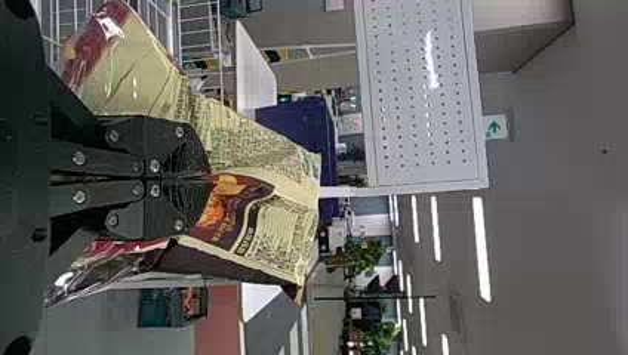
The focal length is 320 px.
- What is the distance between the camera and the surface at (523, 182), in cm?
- 282.9cm
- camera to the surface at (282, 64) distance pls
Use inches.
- 96.4in
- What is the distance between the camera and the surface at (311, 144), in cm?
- 138.8cm
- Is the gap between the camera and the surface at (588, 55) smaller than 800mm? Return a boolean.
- false
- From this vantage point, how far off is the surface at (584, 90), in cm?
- 201.9cm
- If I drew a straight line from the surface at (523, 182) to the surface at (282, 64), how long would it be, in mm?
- 2315mm
